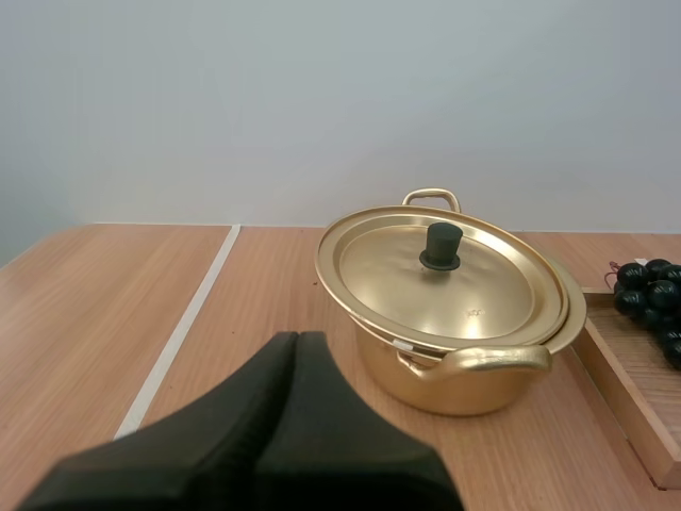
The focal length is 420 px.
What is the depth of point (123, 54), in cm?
40.5
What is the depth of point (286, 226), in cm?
50.1
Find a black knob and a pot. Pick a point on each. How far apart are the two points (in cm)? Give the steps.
Black knob: at (443, 238), depth: about 27.0 cm
Pot: at (462, 314), depth: about 24.7 cm
Gap across the image: about 4.6 cm
Depth gap = 27.0 - 24.7 = 2.3 cm
Distance = sqrt(gap across the image^2 + depth gap^2) = sqrt(4.6^2 + 2.3^2) = 5.1 cm
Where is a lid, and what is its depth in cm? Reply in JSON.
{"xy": [433, 277], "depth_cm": 27.5}
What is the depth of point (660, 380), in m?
0.284
